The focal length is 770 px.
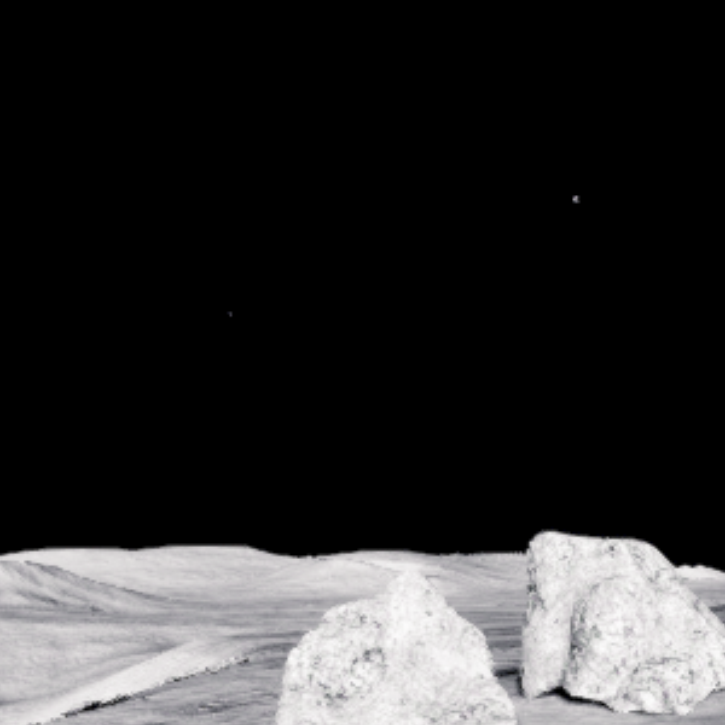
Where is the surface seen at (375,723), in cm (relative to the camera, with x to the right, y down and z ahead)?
(29, 869, 1725)

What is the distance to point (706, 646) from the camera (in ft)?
82.4

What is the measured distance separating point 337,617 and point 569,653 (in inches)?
413

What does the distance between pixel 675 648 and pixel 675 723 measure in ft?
9.93

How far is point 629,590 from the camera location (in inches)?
1001

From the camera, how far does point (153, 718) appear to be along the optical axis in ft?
130

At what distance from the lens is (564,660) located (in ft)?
88.3

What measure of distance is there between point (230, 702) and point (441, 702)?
26.9 meters

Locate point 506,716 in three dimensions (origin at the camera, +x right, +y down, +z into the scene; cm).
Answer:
(333, 847, 1731)

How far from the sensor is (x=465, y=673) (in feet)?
63.0

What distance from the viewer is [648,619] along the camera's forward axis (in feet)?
82.2

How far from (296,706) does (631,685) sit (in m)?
12.1

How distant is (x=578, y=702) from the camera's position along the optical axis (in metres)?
27.1

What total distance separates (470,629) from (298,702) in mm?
5082

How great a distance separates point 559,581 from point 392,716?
12.7 m

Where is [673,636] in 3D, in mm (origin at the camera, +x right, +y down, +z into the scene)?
(10243, 9435, 25259)

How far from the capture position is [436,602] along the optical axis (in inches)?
821

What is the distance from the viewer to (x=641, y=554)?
90.2 ft
